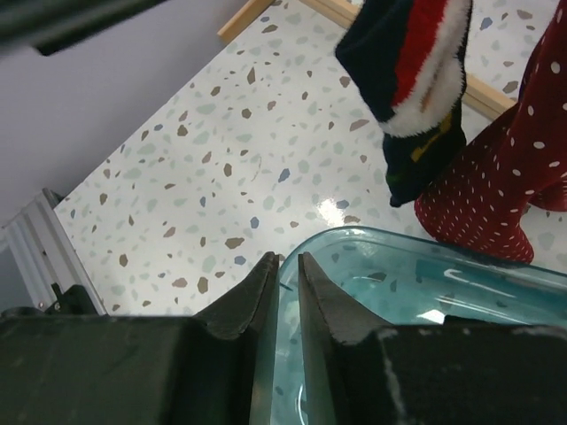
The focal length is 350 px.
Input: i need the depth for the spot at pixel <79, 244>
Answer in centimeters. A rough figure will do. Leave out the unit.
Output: 53
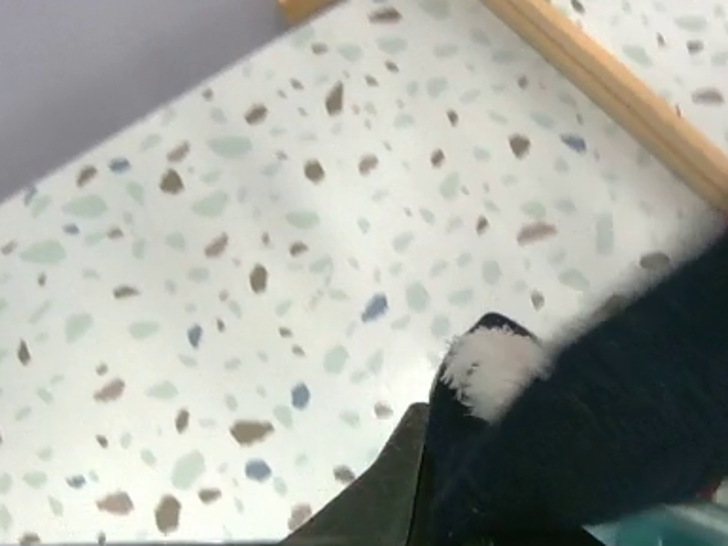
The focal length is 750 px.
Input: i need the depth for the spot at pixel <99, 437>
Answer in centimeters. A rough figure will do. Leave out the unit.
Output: 48
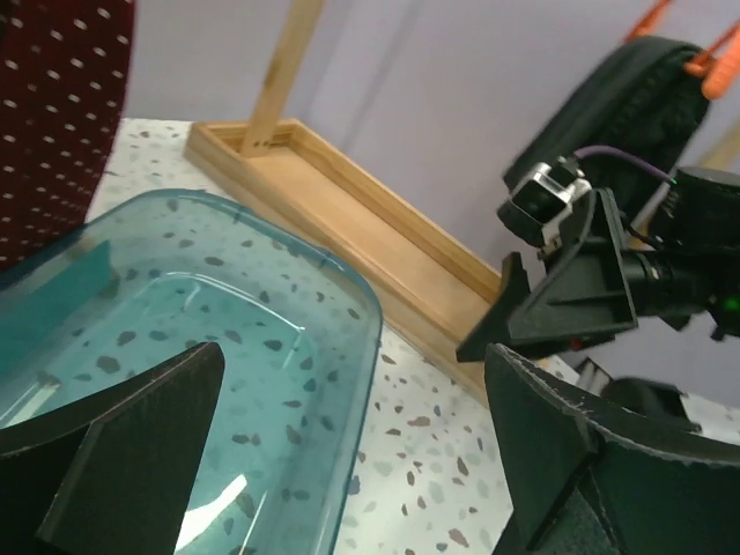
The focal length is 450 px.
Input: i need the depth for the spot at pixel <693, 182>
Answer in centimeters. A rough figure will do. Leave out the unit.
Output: 32
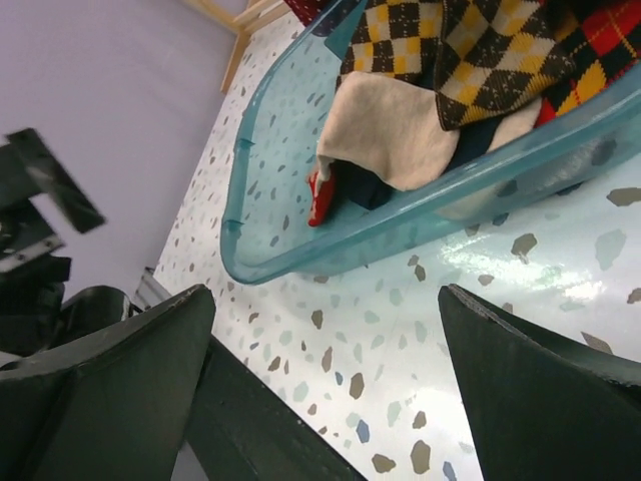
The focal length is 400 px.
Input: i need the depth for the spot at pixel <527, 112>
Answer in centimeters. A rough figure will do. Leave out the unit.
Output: 25
